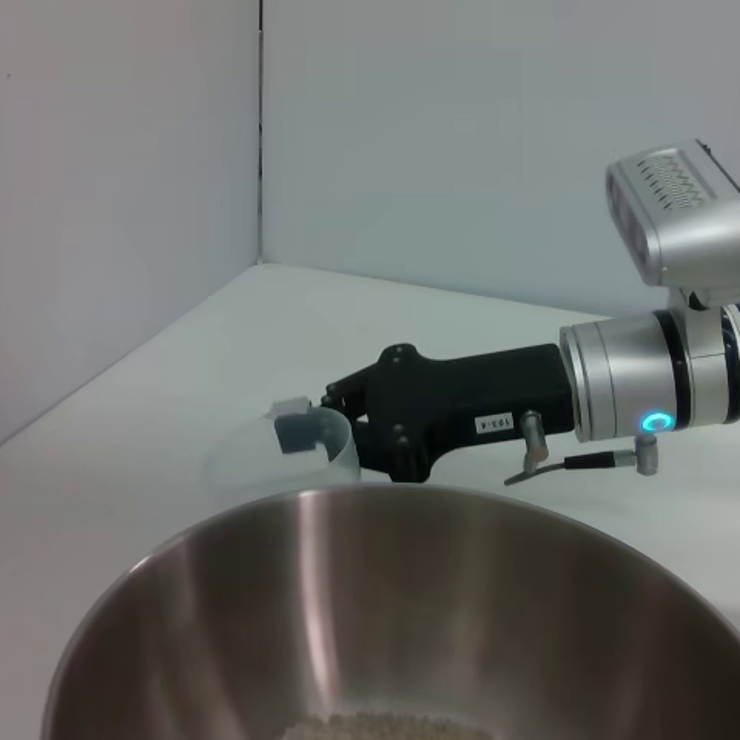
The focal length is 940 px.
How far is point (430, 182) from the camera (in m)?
0.792
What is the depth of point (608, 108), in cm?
72.4
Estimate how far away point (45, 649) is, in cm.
41.4
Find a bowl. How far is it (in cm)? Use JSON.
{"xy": [487, 612], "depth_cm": 37.9}
